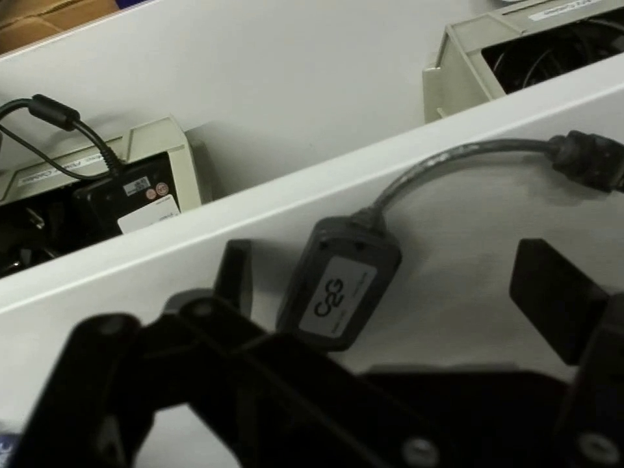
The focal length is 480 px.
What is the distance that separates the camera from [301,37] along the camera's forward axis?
0.455 metres

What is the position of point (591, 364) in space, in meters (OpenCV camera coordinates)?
(0.052, 0.024, 0.089)

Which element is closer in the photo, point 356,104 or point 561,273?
point 561,273

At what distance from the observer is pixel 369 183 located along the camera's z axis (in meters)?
0.163

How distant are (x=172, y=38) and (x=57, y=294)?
1.115 ft

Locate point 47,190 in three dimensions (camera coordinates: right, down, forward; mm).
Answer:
(-225, -37, 405)

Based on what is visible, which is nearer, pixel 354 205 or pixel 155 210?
pixel 354 205

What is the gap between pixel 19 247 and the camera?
0.393 metres

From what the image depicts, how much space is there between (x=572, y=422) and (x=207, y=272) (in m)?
0.124

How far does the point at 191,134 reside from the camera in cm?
50.0

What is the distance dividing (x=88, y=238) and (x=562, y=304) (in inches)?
15.14

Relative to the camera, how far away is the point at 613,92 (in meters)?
0.164

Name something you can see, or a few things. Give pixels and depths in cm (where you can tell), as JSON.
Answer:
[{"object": "shelf", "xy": [454, 286]}, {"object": "paper-like label", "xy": [337, 299]}, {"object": "grey cable", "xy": [441, 156]}, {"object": "glossy sleeve", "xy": [500, 145]}, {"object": "dull plastic block", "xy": [344, 239], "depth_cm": 16.1}]

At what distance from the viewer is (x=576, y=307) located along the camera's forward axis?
12.9 centimetres

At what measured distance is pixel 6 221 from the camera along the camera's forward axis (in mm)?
402

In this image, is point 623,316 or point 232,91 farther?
point 232,91

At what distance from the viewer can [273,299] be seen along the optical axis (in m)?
0.185

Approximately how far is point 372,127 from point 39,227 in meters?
0.348
